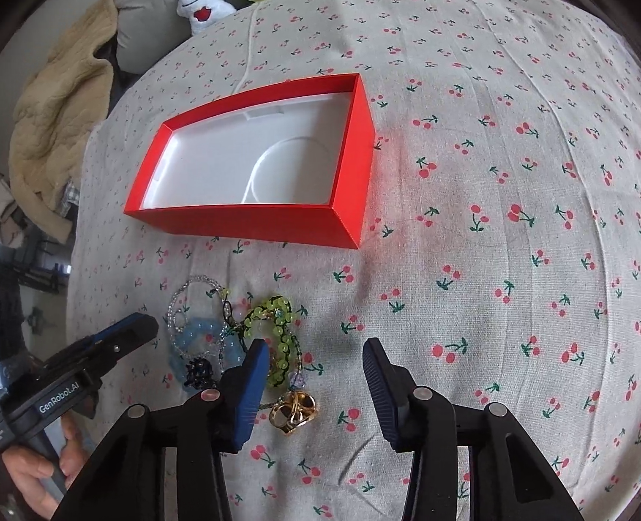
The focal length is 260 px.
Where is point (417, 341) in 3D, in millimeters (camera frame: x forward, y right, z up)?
(123, 50, -41)

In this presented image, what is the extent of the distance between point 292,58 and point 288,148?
6.79 inches

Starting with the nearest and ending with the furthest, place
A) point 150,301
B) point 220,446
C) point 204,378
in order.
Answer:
point 220,446
point 204,378
point 150,301

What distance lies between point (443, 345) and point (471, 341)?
0.59 inches

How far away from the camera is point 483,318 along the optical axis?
0.365 ft

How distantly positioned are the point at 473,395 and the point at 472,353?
2.3 cm

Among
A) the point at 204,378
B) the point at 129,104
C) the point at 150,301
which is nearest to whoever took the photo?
the point at 204,378

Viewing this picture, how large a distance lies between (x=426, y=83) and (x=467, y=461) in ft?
0.82

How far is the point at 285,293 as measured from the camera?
0.517 feet

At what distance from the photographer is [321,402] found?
0.431 ft

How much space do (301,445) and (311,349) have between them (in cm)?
6.1

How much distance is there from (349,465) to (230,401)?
0.292ft

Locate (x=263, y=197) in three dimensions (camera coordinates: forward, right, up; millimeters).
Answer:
(144, -33, 36)

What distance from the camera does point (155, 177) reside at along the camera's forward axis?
0.599 feet

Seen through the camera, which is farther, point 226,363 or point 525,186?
point 226,363

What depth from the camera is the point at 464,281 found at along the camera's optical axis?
0.395 ft

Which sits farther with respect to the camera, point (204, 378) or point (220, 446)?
point (204, 378)

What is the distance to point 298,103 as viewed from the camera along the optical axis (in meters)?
0.15

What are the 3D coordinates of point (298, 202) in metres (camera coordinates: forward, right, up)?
(0.133, -0.011, 0.030)

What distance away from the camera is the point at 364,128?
139 mm

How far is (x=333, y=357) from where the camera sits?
0.14 metres

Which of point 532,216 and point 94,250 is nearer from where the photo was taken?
point 532,216

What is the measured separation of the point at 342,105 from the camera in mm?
135
